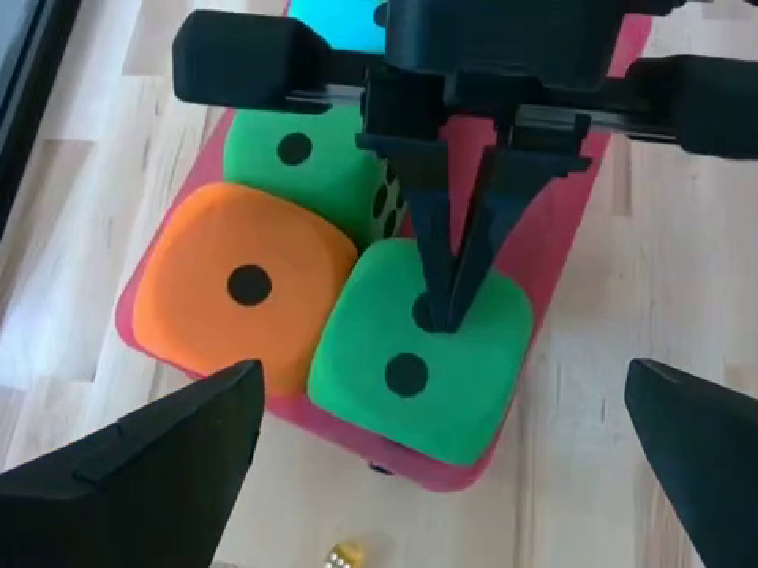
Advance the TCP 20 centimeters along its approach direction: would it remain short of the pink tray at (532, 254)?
No.
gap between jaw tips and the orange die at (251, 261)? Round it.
It's 13 centimeters.
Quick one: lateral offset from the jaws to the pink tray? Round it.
Best guess: 5 centimeters to the right.
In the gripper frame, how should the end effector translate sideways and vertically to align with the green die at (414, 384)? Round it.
Move 1 centimeter to the left and 4 centimeters down.
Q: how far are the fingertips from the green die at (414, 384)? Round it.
It's 9 centimeters.
